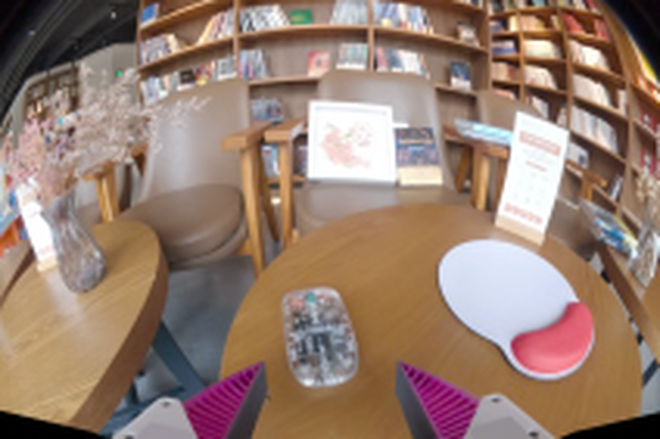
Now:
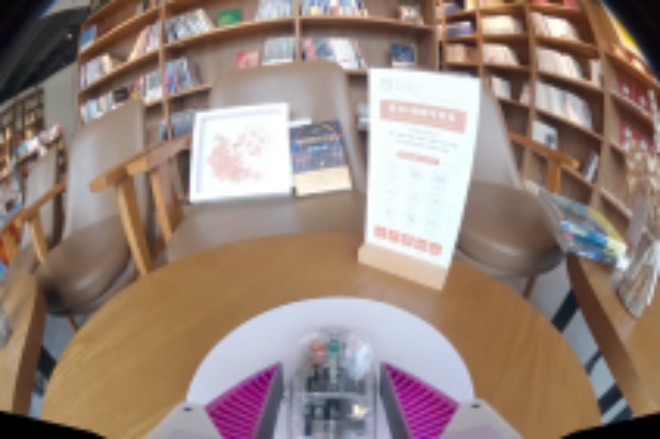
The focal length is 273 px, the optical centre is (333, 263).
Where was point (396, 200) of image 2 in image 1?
[521, 188]
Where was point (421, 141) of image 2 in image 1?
[538, 157]
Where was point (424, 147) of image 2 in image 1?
[539, 161]
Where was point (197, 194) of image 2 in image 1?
[313, 172]
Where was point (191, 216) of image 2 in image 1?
[309, 191]
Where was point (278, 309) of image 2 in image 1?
[465, 243]
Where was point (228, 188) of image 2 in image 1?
[341, 171]
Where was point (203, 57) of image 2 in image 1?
[275, 51]
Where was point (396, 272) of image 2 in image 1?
[516, 233]
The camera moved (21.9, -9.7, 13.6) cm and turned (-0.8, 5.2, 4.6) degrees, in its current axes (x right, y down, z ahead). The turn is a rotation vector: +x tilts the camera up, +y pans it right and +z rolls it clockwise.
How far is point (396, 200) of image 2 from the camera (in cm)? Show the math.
Same point in image 1: (521, 188)
Lens distortion: too large to triangulate
Depth ≈ 27.6 cm
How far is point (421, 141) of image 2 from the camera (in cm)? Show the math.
Same point in image 1: (538, 157)
Lens distortion: too large to triangulate
Depth ≈ 22.4 cm
